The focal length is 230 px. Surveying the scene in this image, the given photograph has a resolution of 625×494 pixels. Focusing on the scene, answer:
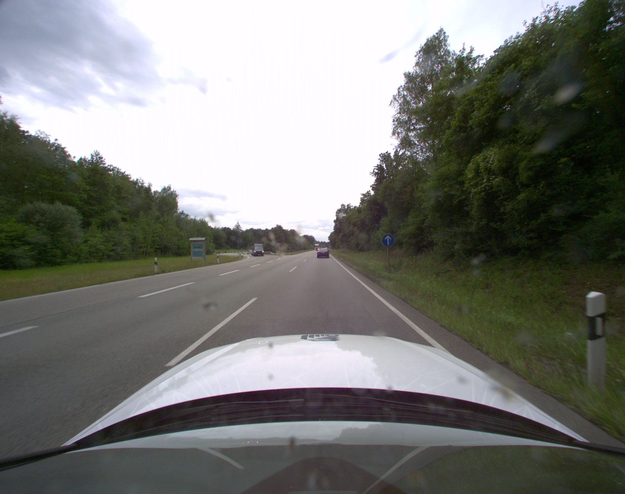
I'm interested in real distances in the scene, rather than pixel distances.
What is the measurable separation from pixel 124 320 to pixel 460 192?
12182 mm

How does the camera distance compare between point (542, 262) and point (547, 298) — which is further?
point (542, 262)

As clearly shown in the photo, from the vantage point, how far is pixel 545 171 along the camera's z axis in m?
7.40

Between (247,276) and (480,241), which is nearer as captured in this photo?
(480,241)

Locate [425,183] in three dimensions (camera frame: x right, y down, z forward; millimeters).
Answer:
(5698, -3184, 12221)

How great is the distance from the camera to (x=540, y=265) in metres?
7.35

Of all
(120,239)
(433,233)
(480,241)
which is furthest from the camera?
(120,239)

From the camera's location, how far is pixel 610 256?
533 centimetres

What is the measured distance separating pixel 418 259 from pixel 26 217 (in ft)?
117

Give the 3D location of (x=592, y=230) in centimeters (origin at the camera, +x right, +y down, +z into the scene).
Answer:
(716, -39, 608)

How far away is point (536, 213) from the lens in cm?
730

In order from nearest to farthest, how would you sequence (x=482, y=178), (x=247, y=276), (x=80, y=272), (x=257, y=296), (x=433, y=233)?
1. (x=257, y=296)
2. (x=482, y=178)
3. (x=247, y=276)
4. (x=433, y=233)
5. (x=80, y=272)

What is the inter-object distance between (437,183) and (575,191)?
5.07m

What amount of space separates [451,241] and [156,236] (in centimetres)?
5062

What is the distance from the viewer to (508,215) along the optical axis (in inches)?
316

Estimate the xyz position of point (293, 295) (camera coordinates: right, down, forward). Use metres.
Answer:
(-0.72, 1.53, 7.30)

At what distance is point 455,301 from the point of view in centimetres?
568

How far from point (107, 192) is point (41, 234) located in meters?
19.6

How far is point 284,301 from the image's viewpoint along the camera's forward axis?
6498 millimetres

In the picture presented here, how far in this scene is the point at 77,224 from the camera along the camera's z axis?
25427mm

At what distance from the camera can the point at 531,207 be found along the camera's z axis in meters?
7.29

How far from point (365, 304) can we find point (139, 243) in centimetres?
4363

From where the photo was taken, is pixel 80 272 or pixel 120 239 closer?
pixel 80 272
